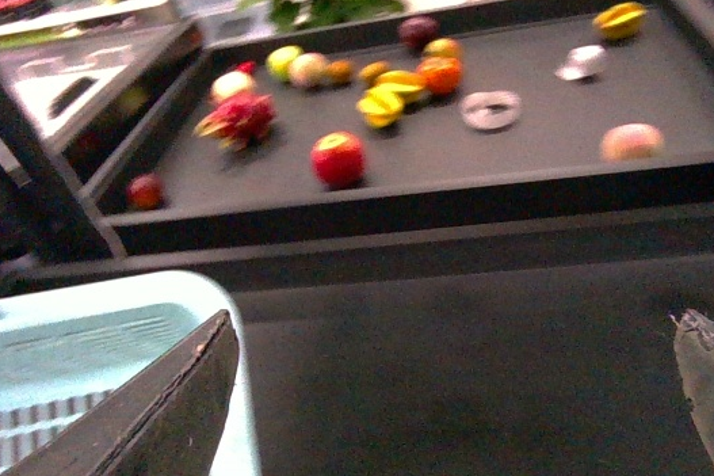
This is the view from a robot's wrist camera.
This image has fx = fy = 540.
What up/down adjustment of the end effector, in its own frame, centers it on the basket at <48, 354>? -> down: 18.0 centimetres
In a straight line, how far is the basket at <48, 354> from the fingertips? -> 33.3 centimetres
